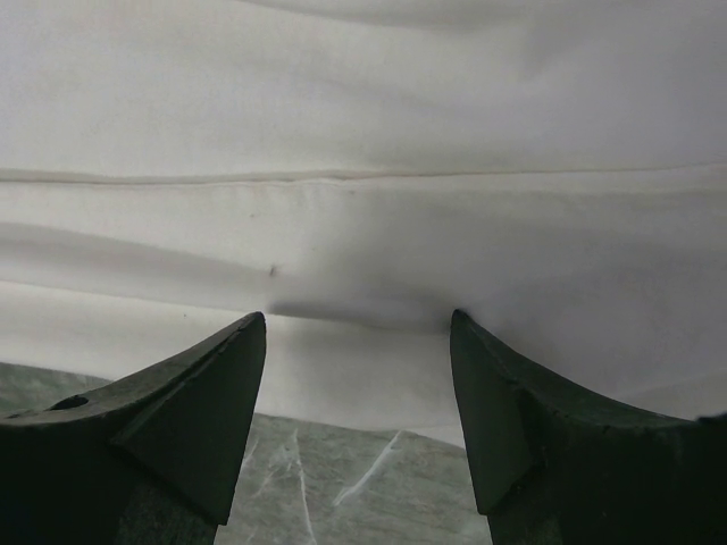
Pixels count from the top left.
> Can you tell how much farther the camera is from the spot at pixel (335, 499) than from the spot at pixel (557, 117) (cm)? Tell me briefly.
Approximately 10.3cm.
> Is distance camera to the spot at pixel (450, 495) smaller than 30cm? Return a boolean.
True
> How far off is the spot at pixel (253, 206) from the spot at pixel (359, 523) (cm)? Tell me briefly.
The distance is about 16.6cm.
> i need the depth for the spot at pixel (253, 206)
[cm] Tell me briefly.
Close to 15.3cm.
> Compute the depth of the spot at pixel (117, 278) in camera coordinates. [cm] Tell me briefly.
It's 18.7cm away.
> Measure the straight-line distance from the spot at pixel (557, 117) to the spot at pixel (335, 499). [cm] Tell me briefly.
That's roughly 19.4cm.
